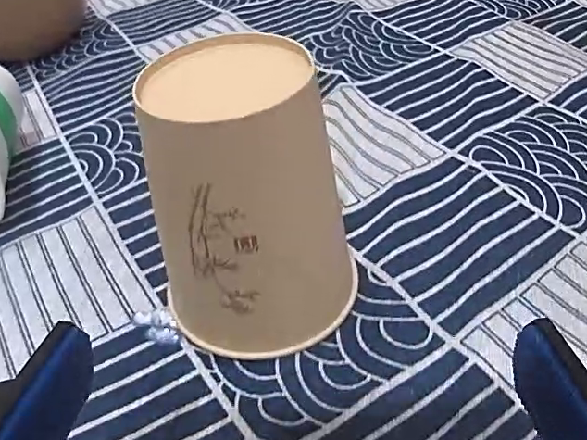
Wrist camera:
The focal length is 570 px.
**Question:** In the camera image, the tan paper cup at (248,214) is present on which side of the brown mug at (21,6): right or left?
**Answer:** right

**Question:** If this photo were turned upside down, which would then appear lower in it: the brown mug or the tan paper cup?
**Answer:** the brown mug

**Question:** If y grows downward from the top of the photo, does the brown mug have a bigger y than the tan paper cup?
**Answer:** no

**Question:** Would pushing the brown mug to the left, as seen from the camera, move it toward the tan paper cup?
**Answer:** no

